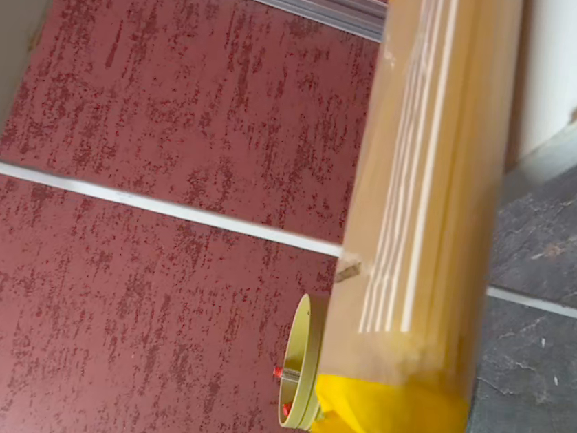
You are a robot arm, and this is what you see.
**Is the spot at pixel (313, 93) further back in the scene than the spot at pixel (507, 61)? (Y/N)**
Y

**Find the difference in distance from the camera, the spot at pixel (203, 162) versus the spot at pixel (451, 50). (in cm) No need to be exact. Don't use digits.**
fifty centimetres

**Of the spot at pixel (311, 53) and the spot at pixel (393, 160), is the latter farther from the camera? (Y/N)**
N

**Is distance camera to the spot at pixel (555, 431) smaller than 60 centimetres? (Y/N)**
Y

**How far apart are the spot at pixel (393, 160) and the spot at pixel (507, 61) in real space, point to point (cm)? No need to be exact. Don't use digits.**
four centimetres

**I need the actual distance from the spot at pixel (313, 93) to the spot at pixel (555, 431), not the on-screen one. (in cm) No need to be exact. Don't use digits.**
forty-nine centimetres

